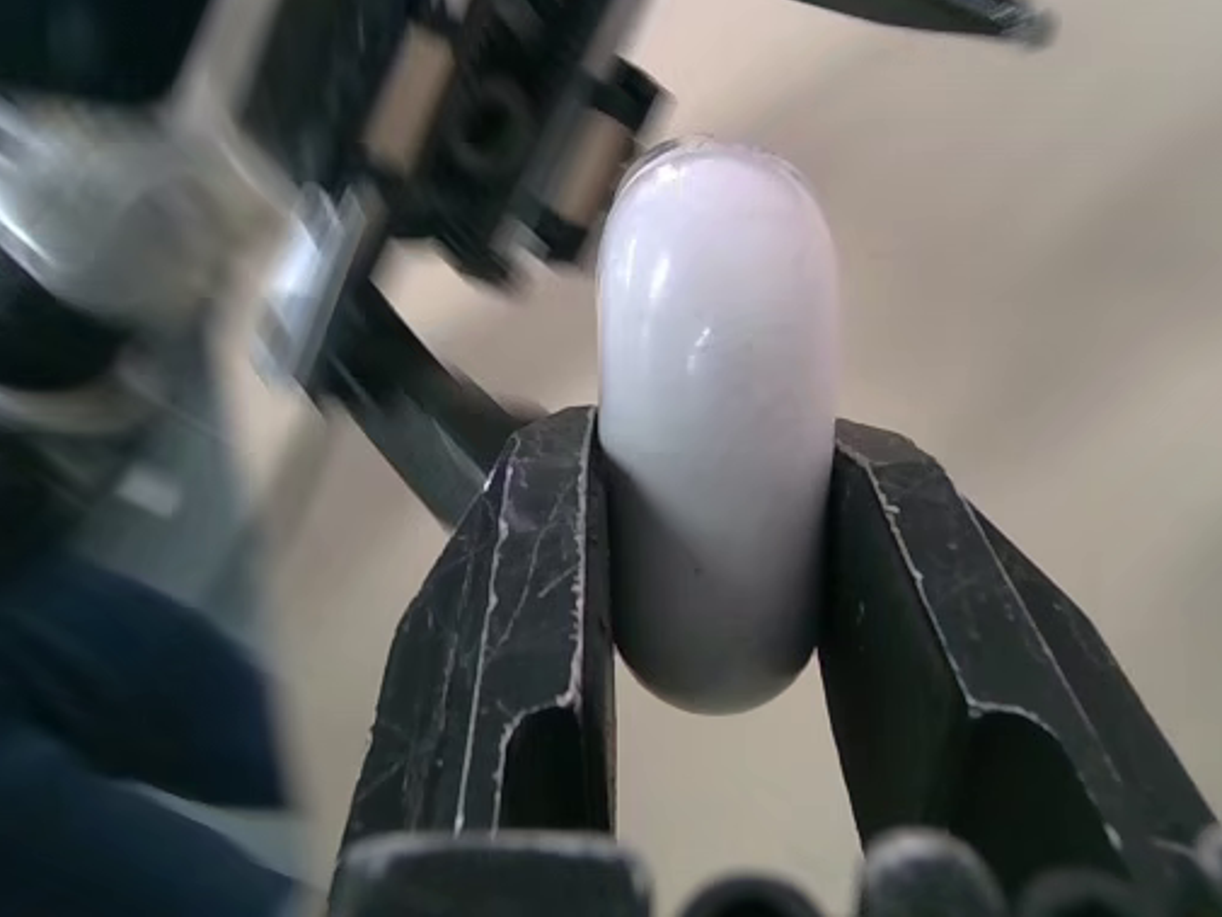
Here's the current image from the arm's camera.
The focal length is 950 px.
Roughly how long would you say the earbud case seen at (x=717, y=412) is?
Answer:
Based on the photo, the length of the earbud case seen at (x=717, y=412) is estimated at 4.9 cm.
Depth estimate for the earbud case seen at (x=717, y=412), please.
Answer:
The camera's distance to the earbud case seen at (x=717, y=412) comes out to 7.5 cm.
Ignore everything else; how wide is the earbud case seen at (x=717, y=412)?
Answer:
For the earbud case seen at (x=717, y=412), the width is 2.0 cm.
